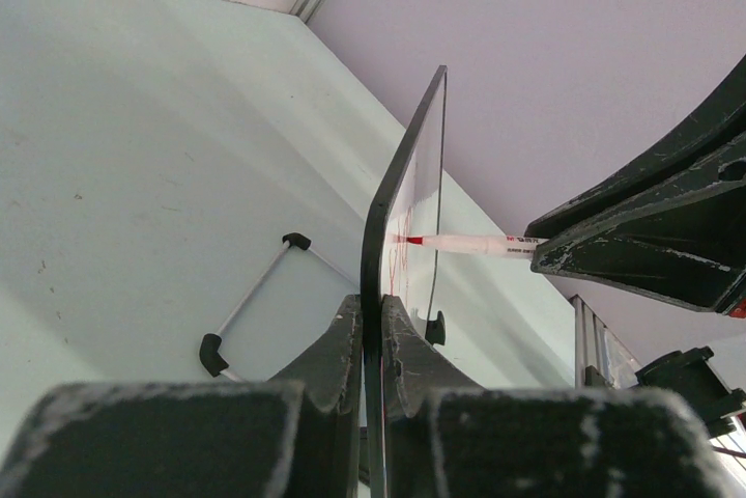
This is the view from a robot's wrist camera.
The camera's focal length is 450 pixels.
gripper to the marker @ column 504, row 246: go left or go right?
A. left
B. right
B.
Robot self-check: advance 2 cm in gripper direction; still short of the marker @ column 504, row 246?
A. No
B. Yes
B.
